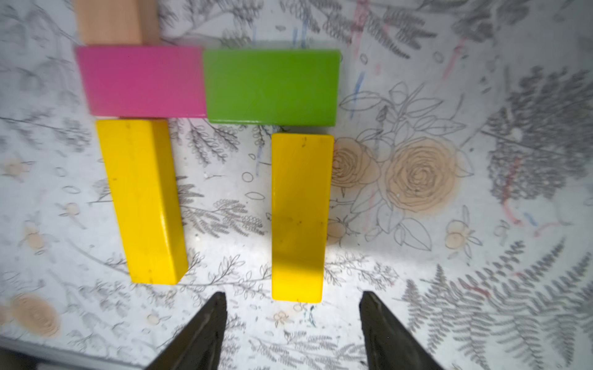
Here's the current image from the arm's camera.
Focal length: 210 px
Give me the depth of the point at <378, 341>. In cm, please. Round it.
8
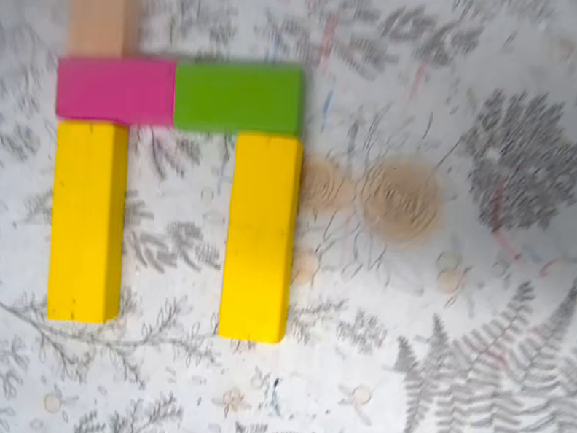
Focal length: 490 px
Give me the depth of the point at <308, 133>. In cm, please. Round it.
25
